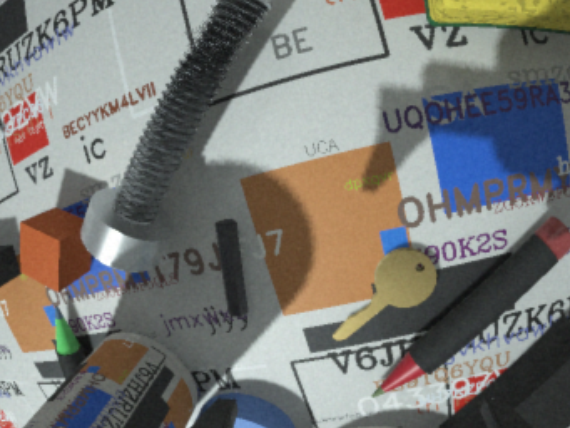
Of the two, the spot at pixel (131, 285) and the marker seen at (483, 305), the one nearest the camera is the marker seen at (483, 305).
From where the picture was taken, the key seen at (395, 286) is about 15.5 cm away.
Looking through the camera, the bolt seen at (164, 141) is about 13.2 cm away.
